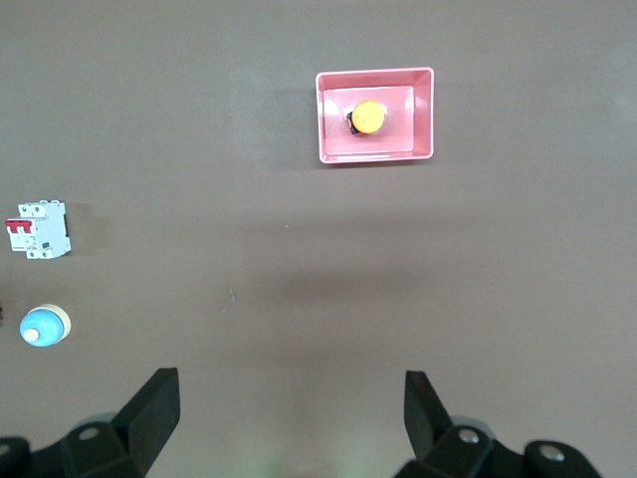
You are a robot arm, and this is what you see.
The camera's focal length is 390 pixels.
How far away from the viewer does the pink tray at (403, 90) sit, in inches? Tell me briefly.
Relative to the camera, the pink tray at (403, 90) sits at a depth of 20.9 inches.
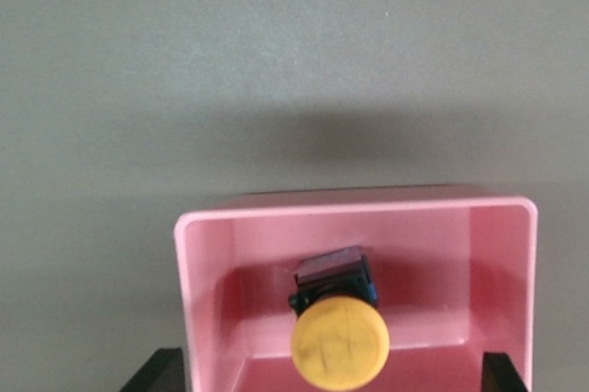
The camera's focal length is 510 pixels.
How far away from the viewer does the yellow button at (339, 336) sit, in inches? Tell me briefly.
Relative to the camera, the yellow button at (339, 336) sits at a depth of 7.7 inches.
